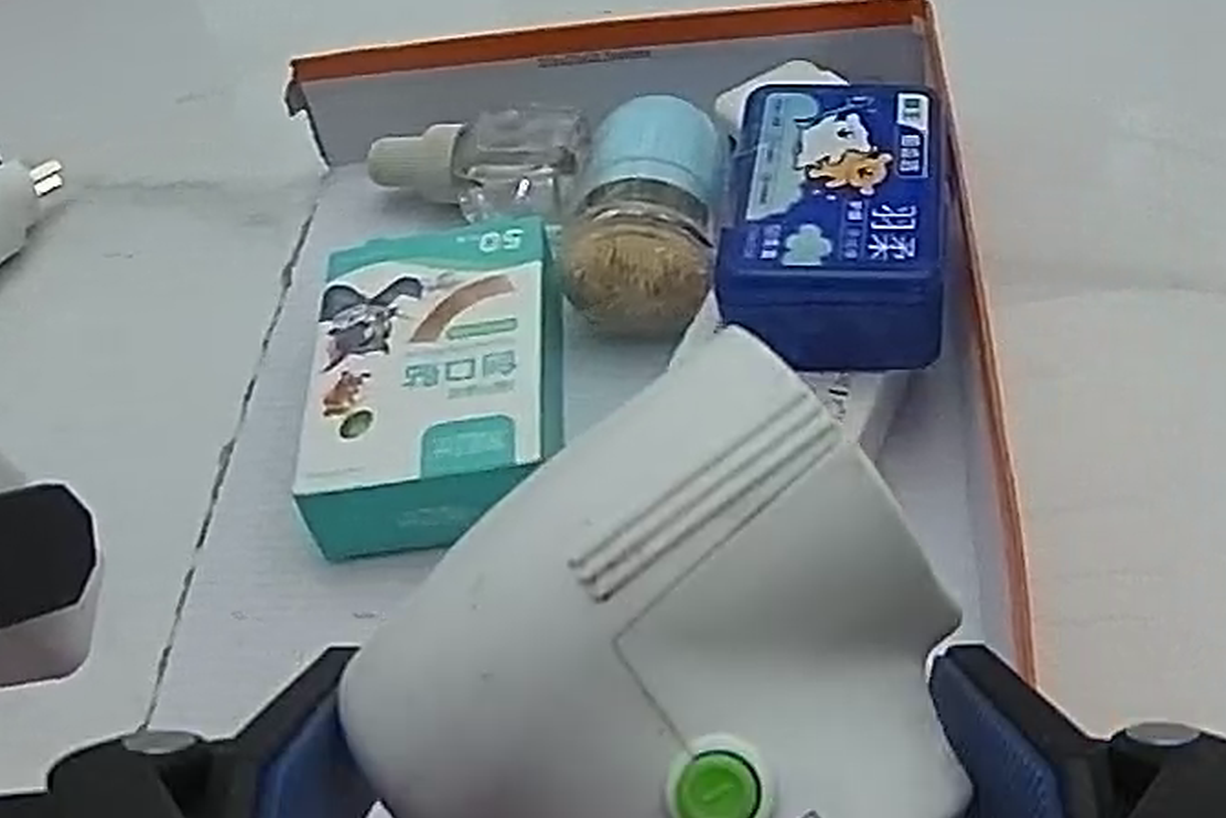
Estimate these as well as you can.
Q1. will need to grip the blue floss box at (828, 260), how wide is it
Options: 5.7 centimetres | 3.8 centimetres | 8.6 centimetres
A1. 5.7 centimetres

Q2. Please compute the straight-line distance between the green button at (716, 796) and the teal bandage box at (432, 409).
Options: 27.6 centimetres | 13.0 centimetres
A2. 27.6 centimetres

Q3. Camera distance of the teal bandage box at (432, 409)?
Options: 71.5 centimetres | 37.1 centimetres | 19.3 centimetres
A3. 37.1 centimetres

Q4. Which is closer to the camera if you compare the blue floss box at (828, 260) and the green button?
Options: the blue floss box | the green button
A4. the green button

